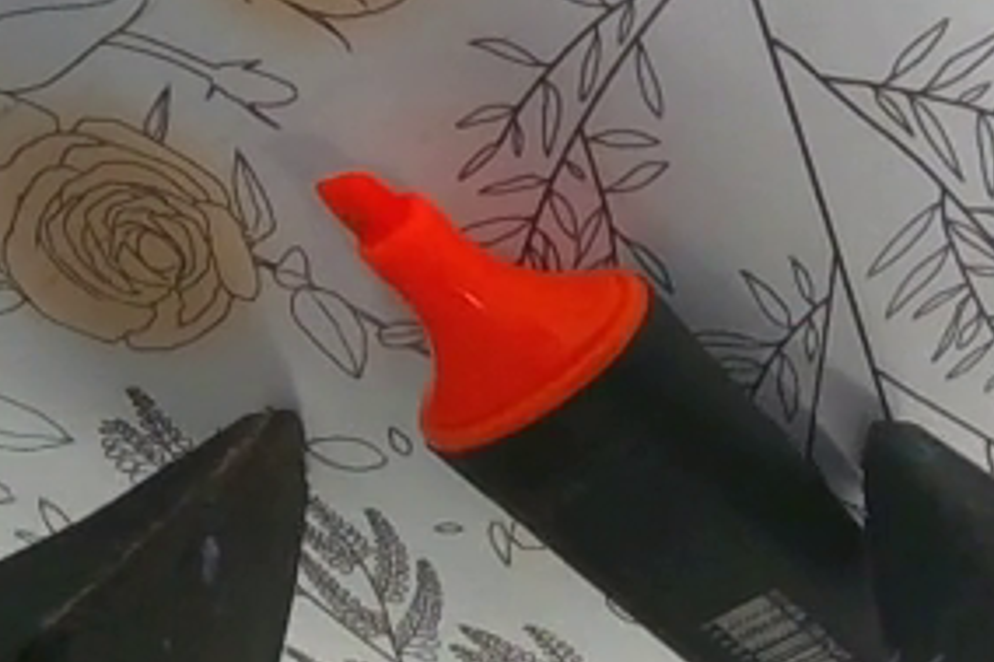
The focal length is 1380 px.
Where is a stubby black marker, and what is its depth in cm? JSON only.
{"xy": [575, 401], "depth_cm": 12.6}
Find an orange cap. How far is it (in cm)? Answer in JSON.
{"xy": [523, 338], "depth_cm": 12.7}
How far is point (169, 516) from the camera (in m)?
0.108
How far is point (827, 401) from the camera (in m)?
0.147
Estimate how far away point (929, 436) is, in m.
0.137
